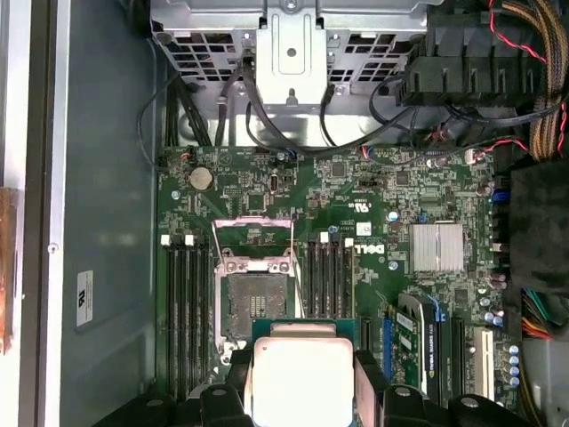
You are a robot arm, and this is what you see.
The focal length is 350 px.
**Question:** At what distance from the camera does the socket @ <256, 307> appear (centimetres)?
**Answer:** 31.1 centimeters.

**Question:** Guess how far the spot at pixel <203, 189> is from the lens. I need it in centimetres.
**Answer:** 31.2 centimeters.

**Question:** 10 centimeters — is the spot at pixel <374, 161> closer than that to the camera? Yes or no?
**Answer:** No.

**Question:** how far away is the spot at pixel <164, 263> from the socket @ <256, 307>
I need it in centimetres.
**Answer:** 9.1 centimeters.

**Question:** Can you tell how far the spot at pixel <31, 397> is from the camera (centimetres)?
**Answer:** 16.2 centimeters.

**Question:** Does the spot at pixel <206, 354> fall at a range of less than 10 centimeters from the camera? Yes or no?
**Answer:** No.

